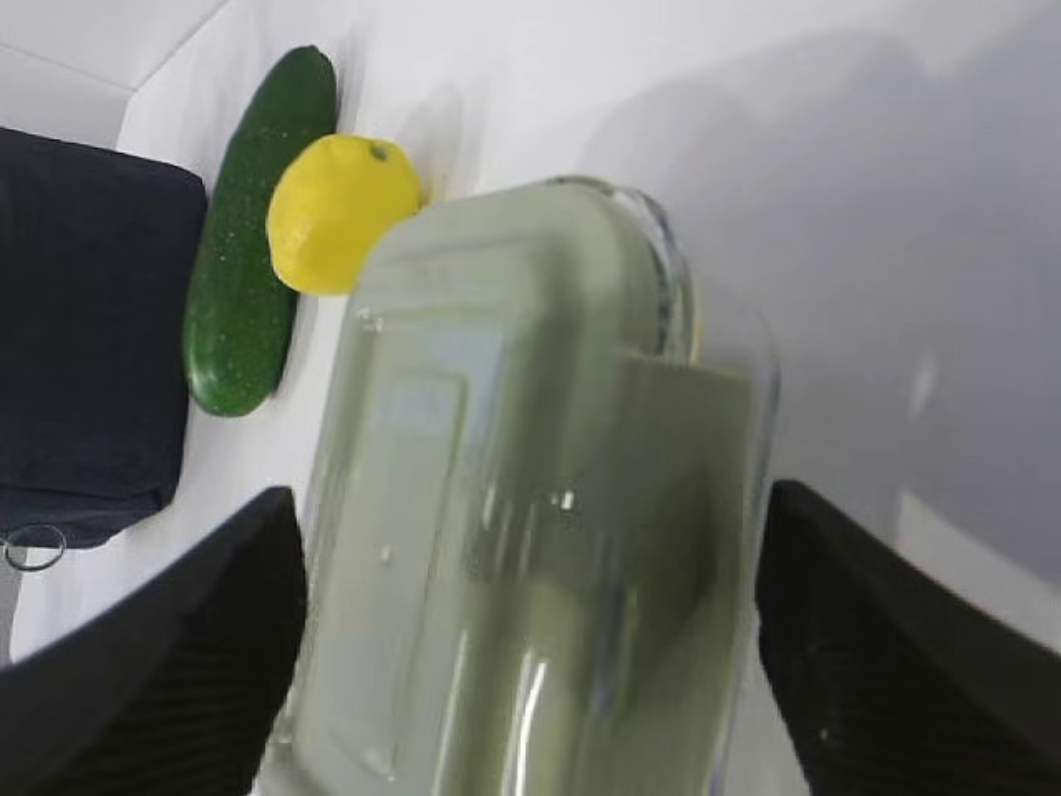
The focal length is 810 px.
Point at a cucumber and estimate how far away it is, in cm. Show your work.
Location: (241, 310)
Endpoints: (218, 415), (295, 50)
Apparent size = sqrt((295 - 218)^2 + (415 - 50)^2) = 373 px
True size ≈ 16.6 cm
Distance from the camera = focal length * true size / apparent size = 810 * 16.6 / 373 = 36.0 cm
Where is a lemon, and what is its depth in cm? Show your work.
Location: (352, 186)
Endpoints: (278, 278), (390, 142)
Apparent size = sqrt((390 - 278)^2 + (278 - 142)^2) = 176 px
True size ≈ 6.2 cm
Distance from the camera = focal length * true size / apparent size = 810 * 6.2 / 176 = 28.5 cm
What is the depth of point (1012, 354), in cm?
12.8
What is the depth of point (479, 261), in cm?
14.1
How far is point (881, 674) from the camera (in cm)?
8.5
